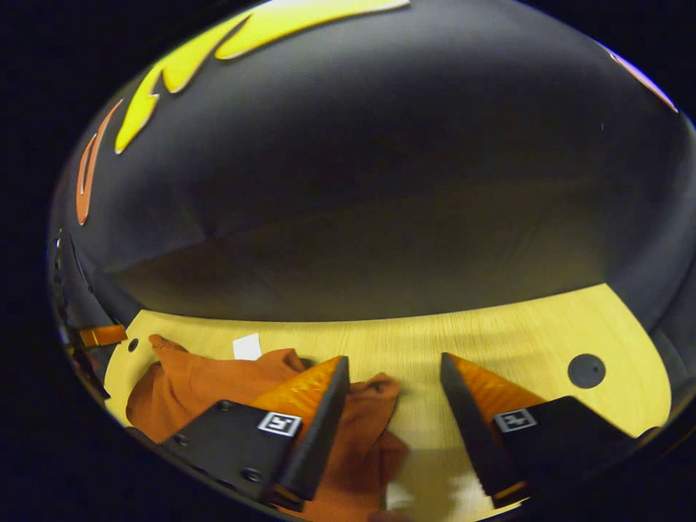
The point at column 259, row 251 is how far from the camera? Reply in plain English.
About 27.1 centimeters from the camera.
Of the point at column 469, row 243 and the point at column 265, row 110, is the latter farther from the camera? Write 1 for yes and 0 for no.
0
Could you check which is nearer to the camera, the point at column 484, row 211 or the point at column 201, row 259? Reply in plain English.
The nearer one is the point at column 484, row 211.
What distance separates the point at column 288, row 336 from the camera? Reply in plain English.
Around 35.7 centimeters.
